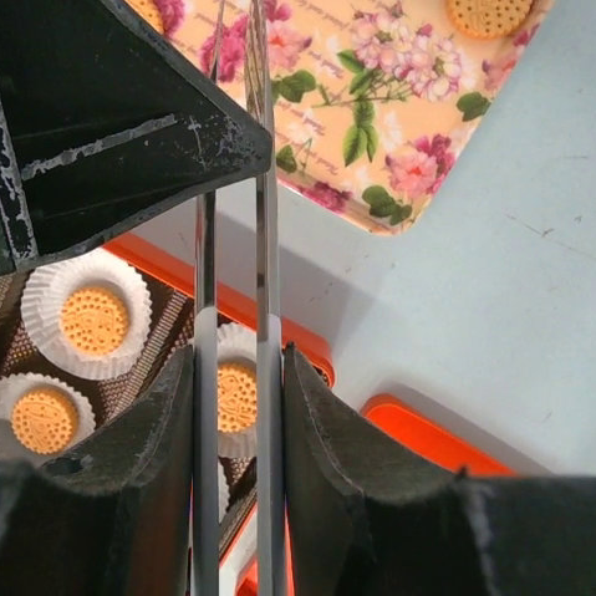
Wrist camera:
Is the orange cookie @ (93, 315) small enough across to fit a 7 cm opening?
(A) No
(B) Yes
B

Depth to the floral tray @ (387, 85), please.
(A) 33 cm
(B) 78 cm
(C) 121 cm
(D) 51 cm
A

